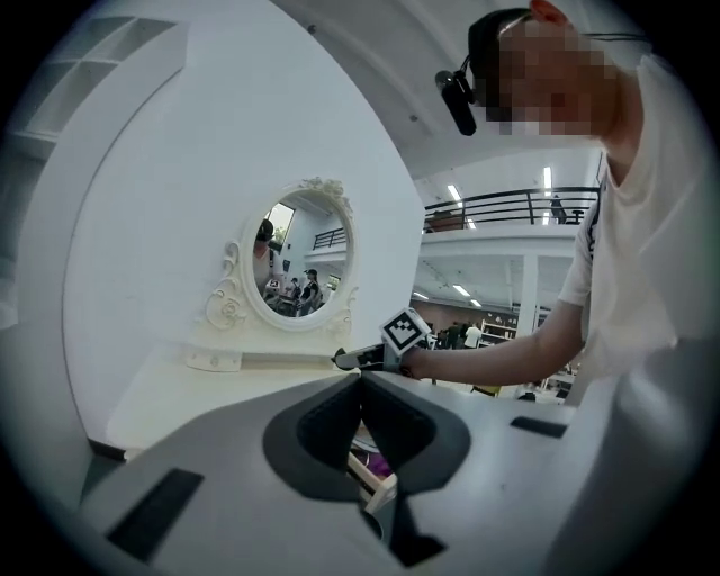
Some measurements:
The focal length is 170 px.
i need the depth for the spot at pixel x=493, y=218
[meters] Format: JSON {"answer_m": 2.576}
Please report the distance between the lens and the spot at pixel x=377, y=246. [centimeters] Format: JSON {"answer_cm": 100.3}
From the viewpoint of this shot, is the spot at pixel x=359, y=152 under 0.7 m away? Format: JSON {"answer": false}
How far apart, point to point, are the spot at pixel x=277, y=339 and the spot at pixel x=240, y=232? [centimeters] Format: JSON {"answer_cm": 44.5}
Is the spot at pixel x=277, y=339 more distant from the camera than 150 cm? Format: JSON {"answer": false}
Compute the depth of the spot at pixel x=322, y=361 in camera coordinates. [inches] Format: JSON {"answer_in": 30.9}
